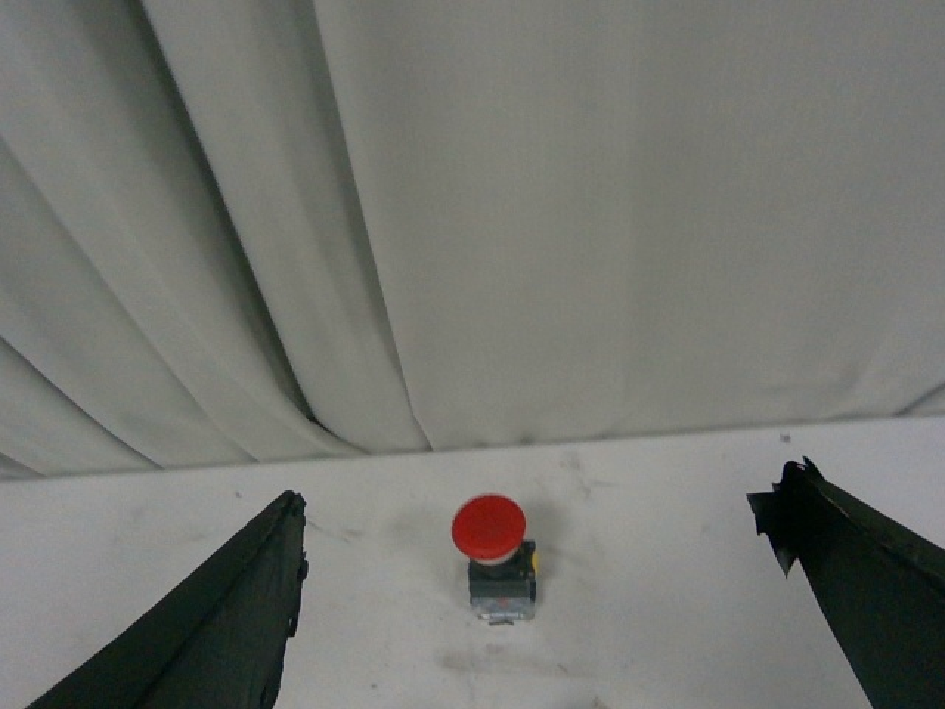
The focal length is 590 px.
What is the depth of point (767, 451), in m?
0.39
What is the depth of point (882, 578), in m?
0.08
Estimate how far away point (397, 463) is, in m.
0.43
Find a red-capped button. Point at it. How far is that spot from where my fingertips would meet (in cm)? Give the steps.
Where the fingertips would meet: pixel (519, 493), depth ≈ 10.0 cm
Red-capped button: pixel (490, 520), depth ≈ 29.4 cm
Forward = object depth - fingertip depth = 29.4 - 10.0 = 19.4 cm
Right of the fingertips ≈ 0.1 cm
Down from the fingertips ≈ 5.7 cm
Distance = sqrt(forward^2 + right^2 + down^2) = sqrt(19.4^2 + 0.1^2 + 5.7^2) = 20.2 cm
